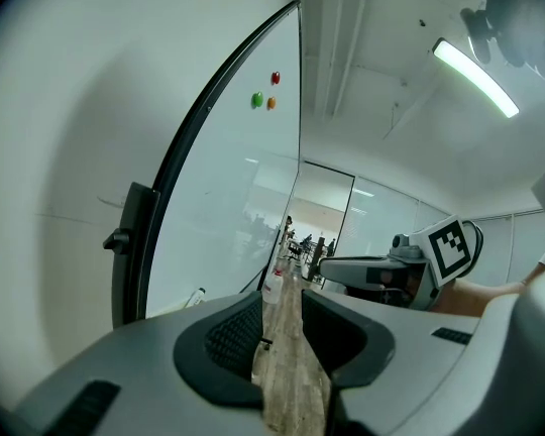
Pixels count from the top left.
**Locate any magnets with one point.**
(x=257, y=100)

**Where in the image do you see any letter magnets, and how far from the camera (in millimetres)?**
I'd need a view that shows the letter magnets, and this one doesn't.

